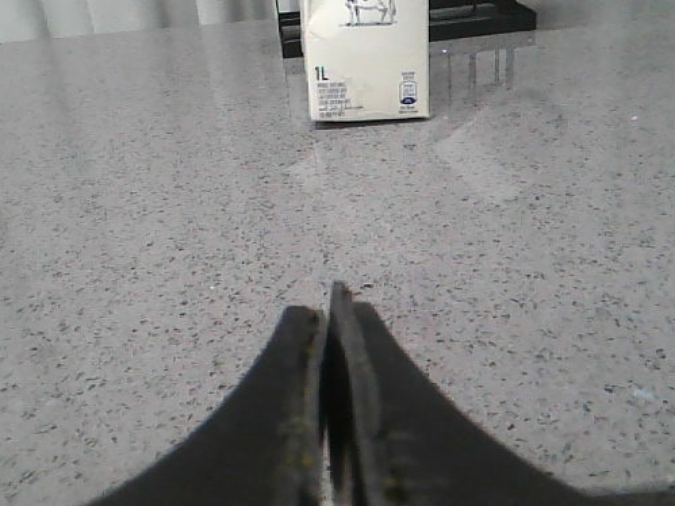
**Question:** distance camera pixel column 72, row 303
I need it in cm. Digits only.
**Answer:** 27.2

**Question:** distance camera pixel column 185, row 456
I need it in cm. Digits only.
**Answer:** 7.1

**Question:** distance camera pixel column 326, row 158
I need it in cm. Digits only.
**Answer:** 37.8

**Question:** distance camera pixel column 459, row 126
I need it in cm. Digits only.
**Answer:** 40.2

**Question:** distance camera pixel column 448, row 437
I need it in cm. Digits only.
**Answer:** 7.6

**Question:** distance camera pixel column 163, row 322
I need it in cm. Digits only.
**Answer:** 25.5

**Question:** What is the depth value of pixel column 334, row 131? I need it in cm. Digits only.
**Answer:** 41.3

